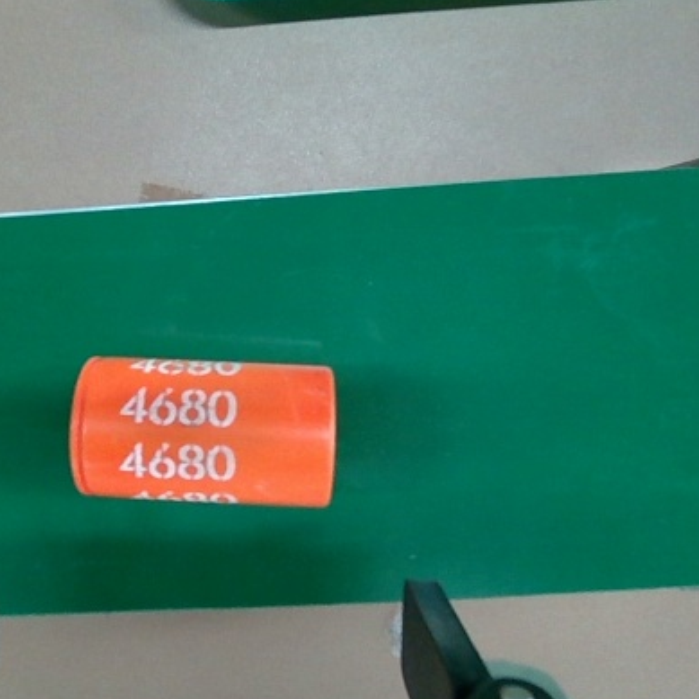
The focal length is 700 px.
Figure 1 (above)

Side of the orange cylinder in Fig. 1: left.
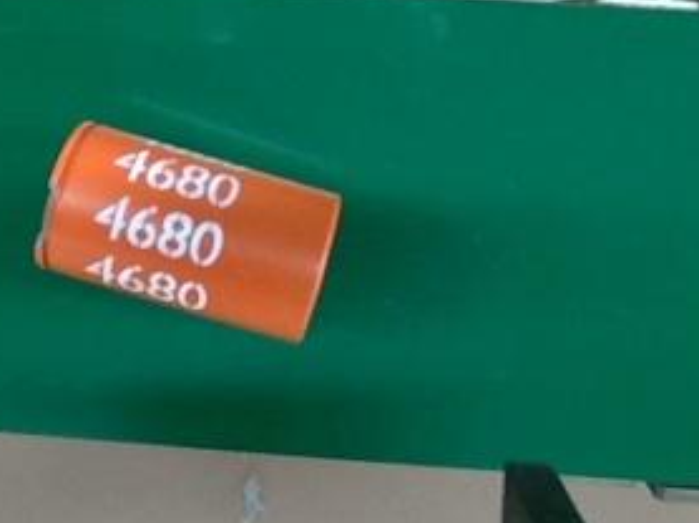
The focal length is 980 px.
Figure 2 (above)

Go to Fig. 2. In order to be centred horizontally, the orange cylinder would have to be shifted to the right.
